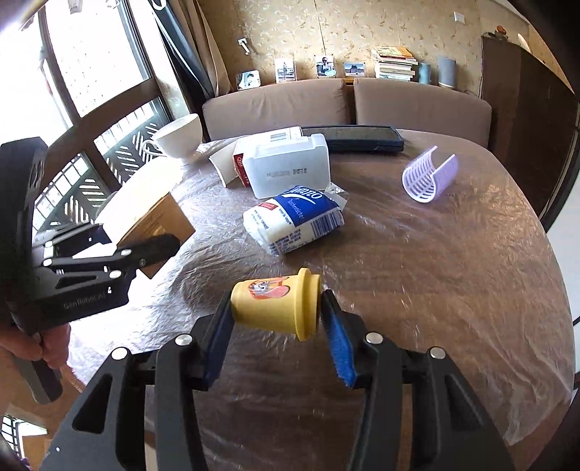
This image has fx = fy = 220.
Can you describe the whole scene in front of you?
A shiny brown table fills most of the view, with a yellow cup, a blue and white packet, a white box-like object and a few other things on it. Black gripper parts reach in from the bottom and the left, where a hand is also partly visible. Behind the table are a brown padded seat, a stack of books and a patterned wall, with bright windows to the left.

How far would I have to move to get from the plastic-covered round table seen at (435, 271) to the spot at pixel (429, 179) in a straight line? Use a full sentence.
Between the plastic-covered round table seen at (435, 271) and the spot at pixel (429, 179), the distance is 86 mm.

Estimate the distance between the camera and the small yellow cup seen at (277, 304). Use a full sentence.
The small yellow cup seen at (277, 304) appears at a camera distance of 102 mm.

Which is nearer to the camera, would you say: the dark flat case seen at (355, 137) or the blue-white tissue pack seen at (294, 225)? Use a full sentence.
Comparing the dark flat case seen at (355, 137) and the blue-white tissue pack seen at (294, 225), the smaller distance from the camera belongs to the blue-white tissue pack.

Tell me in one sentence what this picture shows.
It shows black gripper jaws at a yellow cup over a brown table with several small items, in a room with a padded seat at the back.

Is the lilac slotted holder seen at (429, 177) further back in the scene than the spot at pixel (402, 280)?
Yep.

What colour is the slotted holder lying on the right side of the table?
The slotted holder is lilac.

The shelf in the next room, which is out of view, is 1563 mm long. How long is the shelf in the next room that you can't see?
1563 mm

